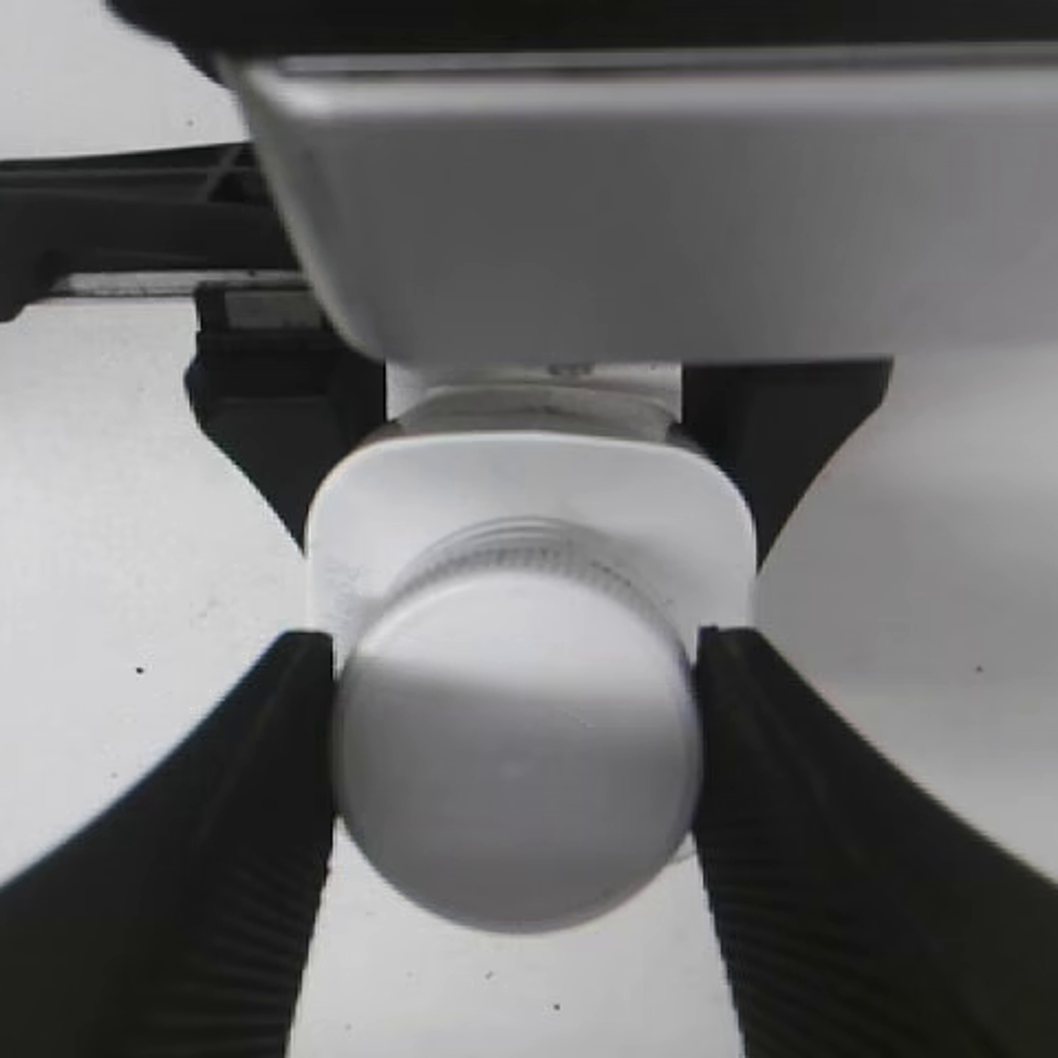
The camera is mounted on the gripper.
Input: Could you tell me whether the cap would fit into a gap 70 millimeters wide? Reply YES or NO.
Output: YES
Input: Of the two, the cap and the bottle, which is closest to the camera?
Output: the cap
Input: Estimate the distance that separates the bottle near (525, 497) and the cap near (516, 774). A rough figure will do.
Output: 36 millimeters
